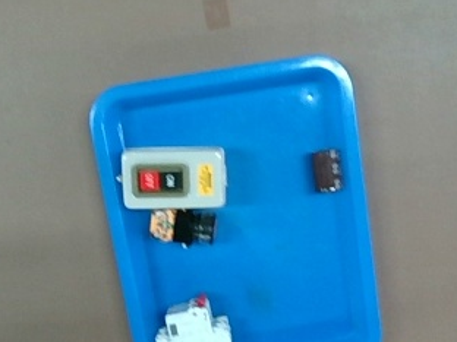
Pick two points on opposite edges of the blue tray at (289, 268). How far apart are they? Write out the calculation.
Physical span ≈ 26.1 cm
Edges: (115, 245), (365, 206)
Span in the image = √((365 − 115)² + (245 − 206)²) = 253 px
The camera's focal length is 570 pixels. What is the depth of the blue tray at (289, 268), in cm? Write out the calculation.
Depth = focal length × physical span / span in the image = 570 × 26.1 / 253 = 58.8 cm
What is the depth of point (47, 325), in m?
0.631
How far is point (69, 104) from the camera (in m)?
0.586
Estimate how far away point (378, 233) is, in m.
0.619
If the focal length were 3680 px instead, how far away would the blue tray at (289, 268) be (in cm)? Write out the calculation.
Depth = focal length × physical span / span in the image = 3680 × 26.1 / 253 = 379.6 cm
